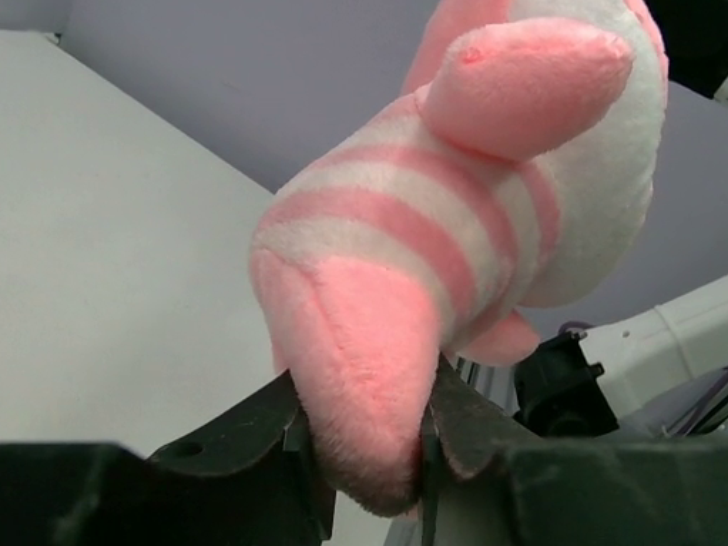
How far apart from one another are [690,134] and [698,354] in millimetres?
338

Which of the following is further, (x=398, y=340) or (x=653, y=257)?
(x=653, y=257)

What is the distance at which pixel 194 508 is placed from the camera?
0.152ft

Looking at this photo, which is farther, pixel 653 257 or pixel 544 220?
pixel 653 257

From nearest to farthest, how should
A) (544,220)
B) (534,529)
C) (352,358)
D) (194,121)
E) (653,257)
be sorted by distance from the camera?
(534,529), (352,358), (544,220), (653,257), (194,121)

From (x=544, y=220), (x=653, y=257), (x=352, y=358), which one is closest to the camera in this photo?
(x=352, y=358)

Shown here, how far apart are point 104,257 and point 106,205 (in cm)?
8.3

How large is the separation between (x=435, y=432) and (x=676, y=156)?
67.9 centimetres

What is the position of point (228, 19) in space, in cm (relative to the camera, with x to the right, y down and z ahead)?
(-17.8, -33.5, 74.9)

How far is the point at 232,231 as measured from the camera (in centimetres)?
62.6

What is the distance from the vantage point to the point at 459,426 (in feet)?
0.271

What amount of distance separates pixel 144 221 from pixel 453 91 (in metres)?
0.506

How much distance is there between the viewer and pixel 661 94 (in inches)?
5.43

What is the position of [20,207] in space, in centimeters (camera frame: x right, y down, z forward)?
(-29.1, -5.5, 48.9)

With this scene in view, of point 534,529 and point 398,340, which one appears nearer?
point 534,529

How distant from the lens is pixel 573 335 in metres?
0.462

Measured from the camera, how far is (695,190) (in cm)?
64.3

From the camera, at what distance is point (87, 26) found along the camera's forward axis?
81.4 centimetres

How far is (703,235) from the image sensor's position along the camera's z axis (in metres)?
0.657

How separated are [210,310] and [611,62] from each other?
0.447 metres

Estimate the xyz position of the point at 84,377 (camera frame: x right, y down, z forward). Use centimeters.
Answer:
(-18.9, 7.1, 38.7)

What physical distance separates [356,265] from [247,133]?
73.1 cm

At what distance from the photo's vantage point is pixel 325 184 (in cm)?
12.0
